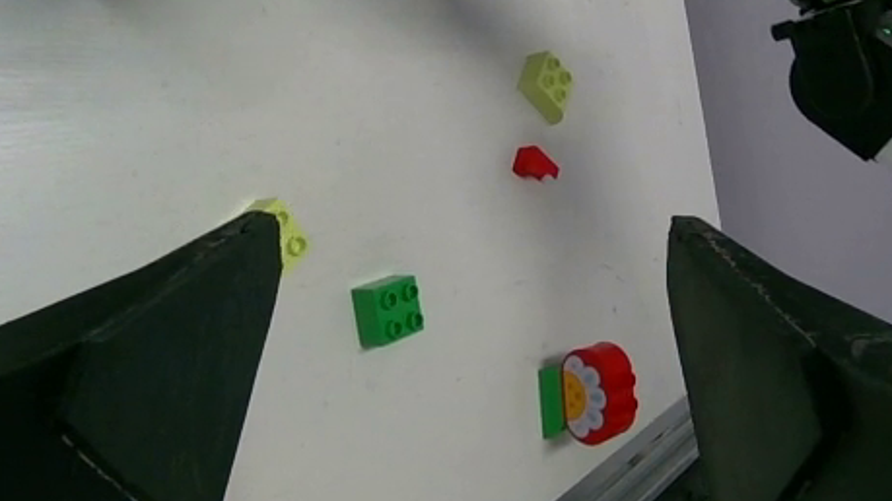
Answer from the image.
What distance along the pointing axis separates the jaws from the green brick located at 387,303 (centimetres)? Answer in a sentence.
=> The axial distance from the jaws to the green brick located at 387,303 is 11.1 centimetres.
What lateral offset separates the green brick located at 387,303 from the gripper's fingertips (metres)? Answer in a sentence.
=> Centering the tool tip on the green brick located at 387,303 calls for a sideways translation of 0.054 metres to the left.
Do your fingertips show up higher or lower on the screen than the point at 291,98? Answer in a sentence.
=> In the image, the fingertips appear lower than the point at 291,98.
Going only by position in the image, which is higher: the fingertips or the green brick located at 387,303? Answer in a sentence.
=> In the image, the fingertips appear higher than the green brick located at 387,303.
